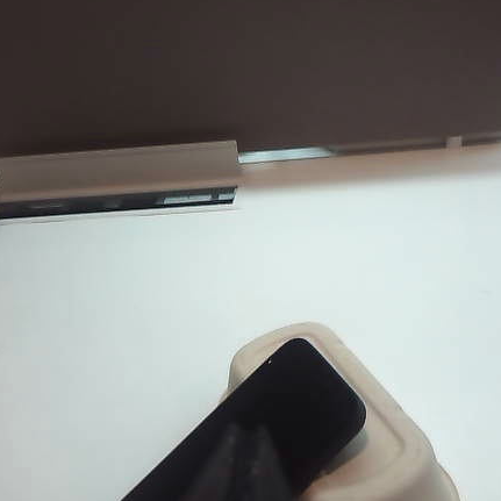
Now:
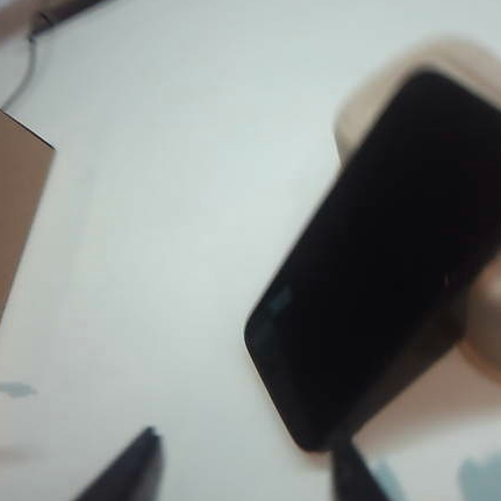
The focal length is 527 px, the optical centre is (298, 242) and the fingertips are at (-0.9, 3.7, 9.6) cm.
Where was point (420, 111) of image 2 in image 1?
[292, 361]
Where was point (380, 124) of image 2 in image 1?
[266, 364]
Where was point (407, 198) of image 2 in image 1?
[272, 420]
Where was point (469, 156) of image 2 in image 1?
[315, 398]
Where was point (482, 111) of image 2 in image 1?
[328, 371]
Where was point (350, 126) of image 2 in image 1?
[243, 362]
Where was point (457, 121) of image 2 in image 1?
[312, 374]
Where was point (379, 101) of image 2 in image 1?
[266, 351]
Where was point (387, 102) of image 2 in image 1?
[273, 350]
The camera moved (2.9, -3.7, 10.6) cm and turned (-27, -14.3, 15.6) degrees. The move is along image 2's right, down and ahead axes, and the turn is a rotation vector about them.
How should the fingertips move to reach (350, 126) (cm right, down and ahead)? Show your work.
Match in image 1: (243, 362)
Lens distortion: small
Corrected for the turn = (243, 362) rotated by (27, 14.3, -15.6) degrees = (376, 103)
Disparity in x = 376 - 350 = 26 px
Pixels from centre = 376 - 298 = 78 px
Depth = (focal length · move right - pixels from centre · move ahead) / disparity = (527 · 2.9 - 78 · 10.6) / 26 = (1528.3 - 826.8) / 26 = 701.5 / 26 = 27.0 cm
Right of the camera = (x - centre x) · depth / focal length = (350 - 298) · 27.0 / 527 = 2.7 cm
Down from the camera = (y - centre y) · depth / focal length = (126 - 242) · 27.0 / 527 = -5.9 cm
Offset = (right, down, depth) - fingertips = (2.7, -5.9, 27.0) - (-0.9, 3.7, 9.6) = (3.6, -9.6, 17.4) cm
Between the fingers? no
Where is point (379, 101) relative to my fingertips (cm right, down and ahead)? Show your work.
Match in image 1: (266, 351)
Lens distortion: small
Corrected for the turn = (266, 351) rotated by (27, 14.3, -15.6) degrees = (397, 85)
Disparity in x = 397 - 379 = 18 px
Pixels from centre = 397 - 298 = 99 px
Depth = (focal length · move right - pixels from centre · move ahead) / disparity = (527 · 2.9 - 99 · 10.6) / 18 = (1528.3 - 1049.4) / 18 = 478.9 / 18 = 26.6 cm
Right of the camera = (x - centre x) · depth / focal length = (379 - 298) · 26.6 / 527 = 4.1 cm
Down from the camera = (y - centre y) · depth / focal length = (101 - 242) · 26.6 / 527 = -7.1 cm
Offset = (right, down, depth) - fingertips = (4.1, -7.1, 26.6) - (-0.9, 3.7, 9.6) = (5.0, -10.8, 17.0) cm
Between the fingers? no
